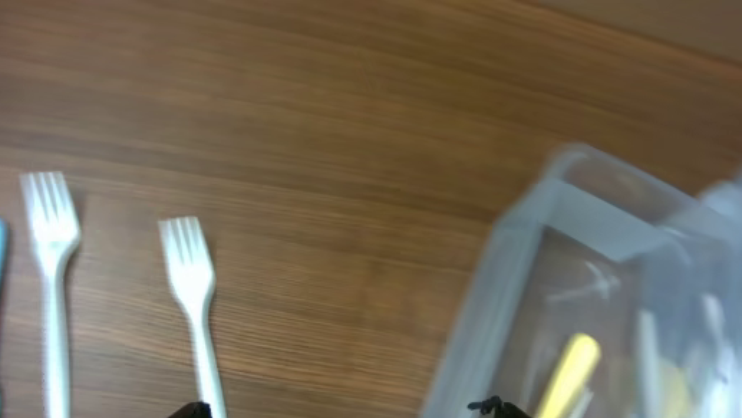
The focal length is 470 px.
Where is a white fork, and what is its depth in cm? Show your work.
Position in the image: (53, 223)
Endpoints: (47, 173), (70, 396)
Size in pixels = √((70 - 47)² + (396 - 173)²) = 224 px
Physical size ≈ 15.5 cm
Depth = focal length · physical size / size in pixels = 470 · 15.5 / 224 = 32.5 cm
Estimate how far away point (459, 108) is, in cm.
39.9
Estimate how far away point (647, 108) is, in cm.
43.3
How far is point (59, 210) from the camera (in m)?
0.32
